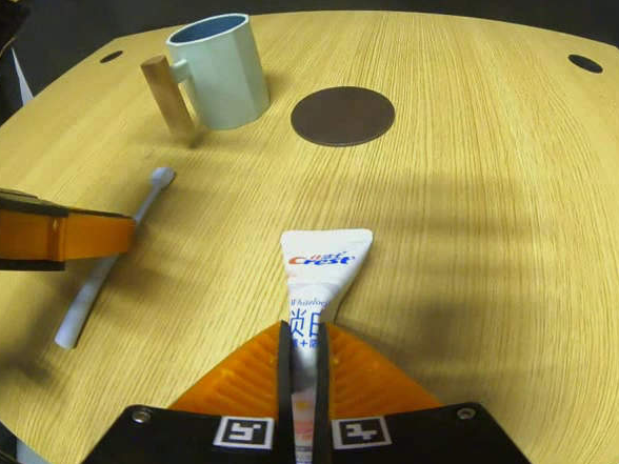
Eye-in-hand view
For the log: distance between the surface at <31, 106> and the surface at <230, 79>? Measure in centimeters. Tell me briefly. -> Around 54 centimetres.
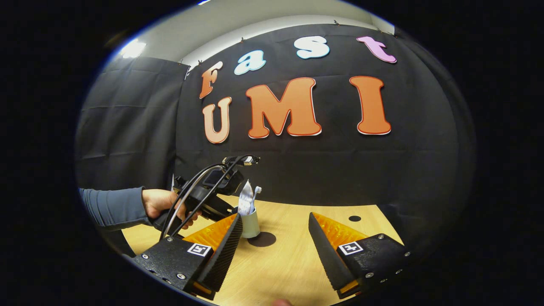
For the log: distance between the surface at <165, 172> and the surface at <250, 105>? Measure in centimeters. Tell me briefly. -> Around 82 centimetres.
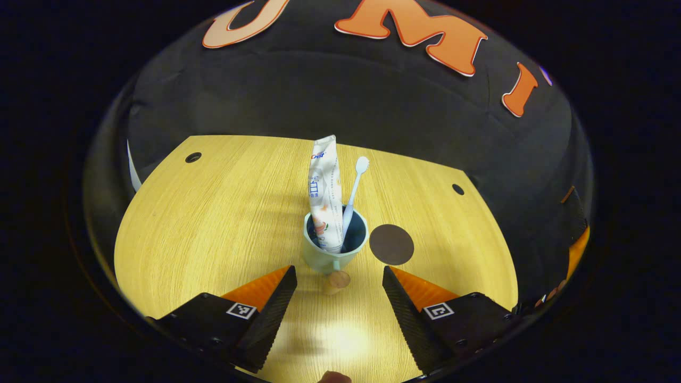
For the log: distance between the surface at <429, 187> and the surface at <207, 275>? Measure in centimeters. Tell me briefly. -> Around 62 centimetres.
